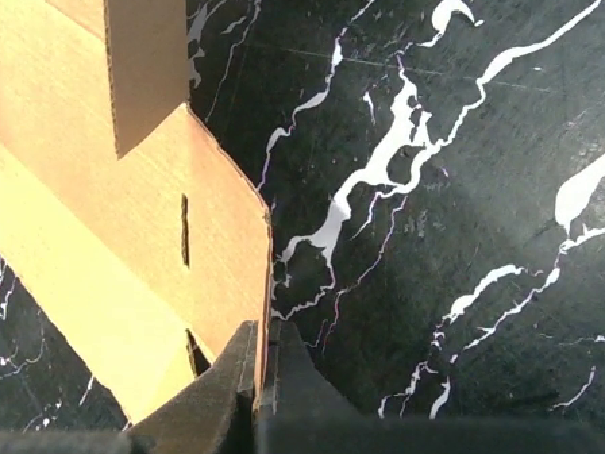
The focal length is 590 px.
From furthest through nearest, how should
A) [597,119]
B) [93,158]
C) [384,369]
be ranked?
[93,158], [384,369], [597,119]

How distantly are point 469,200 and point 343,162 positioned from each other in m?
0.046

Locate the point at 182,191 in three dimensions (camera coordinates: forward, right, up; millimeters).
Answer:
(184, -37, 11)

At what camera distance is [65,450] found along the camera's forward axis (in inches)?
1.26

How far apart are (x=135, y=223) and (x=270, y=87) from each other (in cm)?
7.1

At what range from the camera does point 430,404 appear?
0.591ft

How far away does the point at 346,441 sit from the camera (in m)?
0.033

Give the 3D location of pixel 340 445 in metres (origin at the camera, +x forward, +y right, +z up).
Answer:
(0.032, 0.002, -0.012)

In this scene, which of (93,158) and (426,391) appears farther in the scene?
(93,158)

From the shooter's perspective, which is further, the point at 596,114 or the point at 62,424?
the point at 62,424

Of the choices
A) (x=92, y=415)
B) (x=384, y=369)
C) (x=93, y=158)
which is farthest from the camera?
(x=92, y=415)

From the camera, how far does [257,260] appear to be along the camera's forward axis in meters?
0.161

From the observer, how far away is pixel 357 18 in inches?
8.03

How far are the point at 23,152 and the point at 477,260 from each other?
0.688ft

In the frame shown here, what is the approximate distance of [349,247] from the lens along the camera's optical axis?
0.652 ft

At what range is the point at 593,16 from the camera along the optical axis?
0.166 meters

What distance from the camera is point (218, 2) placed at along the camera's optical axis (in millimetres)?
237

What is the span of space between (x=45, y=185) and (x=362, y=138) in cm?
15.8

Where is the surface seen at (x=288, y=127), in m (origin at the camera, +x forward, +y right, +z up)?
(0.215, -0.005, 0.036)

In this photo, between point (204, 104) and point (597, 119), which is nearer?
point (597, 119)

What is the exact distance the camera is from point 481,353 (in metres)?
0.173

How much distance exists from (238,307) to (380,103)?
8.2 cm

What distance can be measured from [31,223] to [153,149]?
12.5cm
